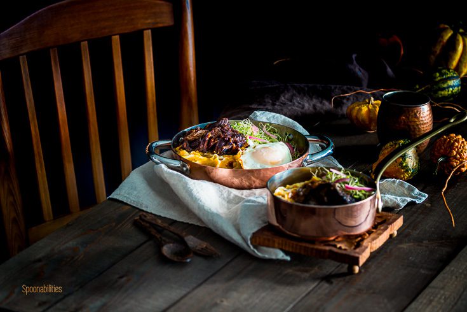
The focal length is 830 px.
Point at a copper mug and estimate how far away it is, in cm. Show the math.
Location: (404, 117)
Endpoints: (377, 122), (431, 111)
Span in pixels = √((431 - 377)² + (122 - 111)²) = 55 px
Physical span ≈ 8.7 cm
Distance = focal length · physical span / span in pixels = 830 · 8.7 / 55 = 131.3 cm
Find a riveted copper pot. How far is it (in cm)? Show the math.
Location: (241, 174)
Endpoints: (151, 160), (331, 152)
Span in pixels = √((331 - 151)² + (160 - 152)²) = 180 px
Physical span ≈ 26.4 cm
Distance = focal length · physical span / span in pixels = 830 · 26.4 / 180 = 121.7 cm
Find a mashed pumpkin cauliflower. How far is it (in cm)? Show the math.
Location: (212, 158)
Endpoints: (176, 153), (241, 163)
Span in pixels = √((241 - 176)² + (163 - 153)²) = 66 px
Physical span ≈ 9.8 cm
Distance = focal length · physical span / span in pixels = 830 · 9.8 / 66 = 123.2 cm
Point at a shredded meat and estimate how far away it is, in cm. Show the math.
Location: (214, 139)
Endpoints: (180, 140), (244, 138)
Span in pixels = √((244 - 180)² + (140 - 138)²) = 64 px
Physical span ≈ 9.9 cm
Distance = focal length · physical span / span in pixels = 830 · 9.9 / 64 = 128.4 cm
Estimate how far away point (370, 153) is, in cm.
136.0
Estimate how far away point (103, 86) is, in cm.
174.1
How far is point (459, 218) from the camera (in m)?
1.141
